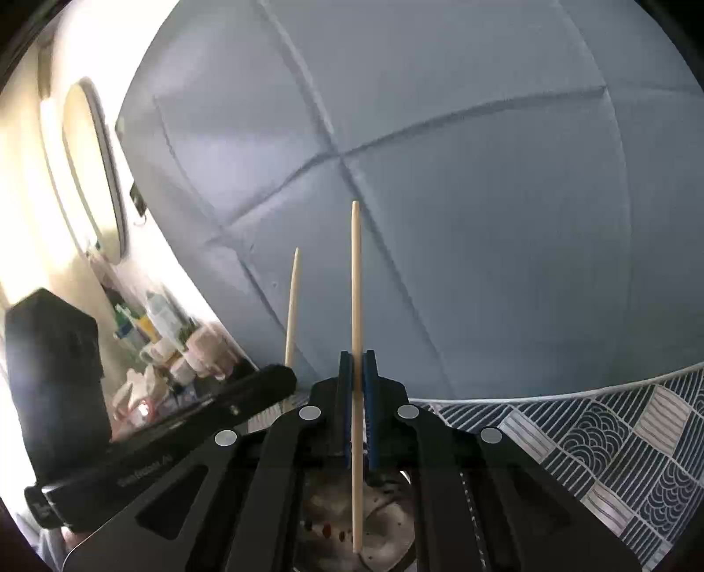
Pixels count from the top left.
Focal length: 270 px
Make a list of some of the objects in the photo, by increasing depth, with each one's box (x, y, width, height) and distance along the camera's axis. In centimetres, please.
- clear plastic bottle: [146, 292, 40, 61], 51.3 cm
- white mug: [170, 356, 26, 30], 51.9 cm
- white mug: [139, 338, 37, 28], 61.4 cm

